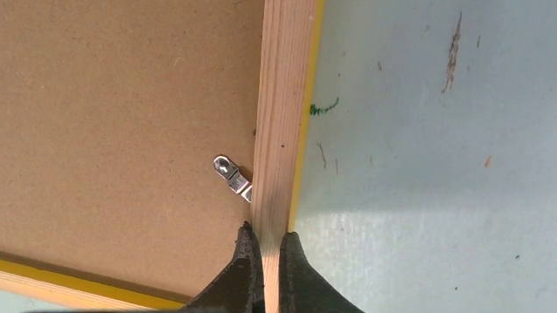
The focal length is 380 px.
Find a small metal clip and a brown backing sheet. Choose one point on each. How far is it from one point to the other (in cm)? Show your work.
Small metal clip: pixel (226, 167), depth ≈ 15.3 cm
Brown backing sheet: pixel (82, 86), depth ≈ 15.2 cm
Offset across the image ≈ 6.7 cm
Depth offset = 15.3 - 15.2 = 0.1 cm
Distance = √(offset across the image² + depth offset²) = √(6.7² + 0.1²) = 6.7 cm
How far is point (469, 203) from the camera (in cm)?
14.2
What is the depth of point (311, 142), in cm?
14.5
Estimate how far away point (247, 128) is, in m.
0.144
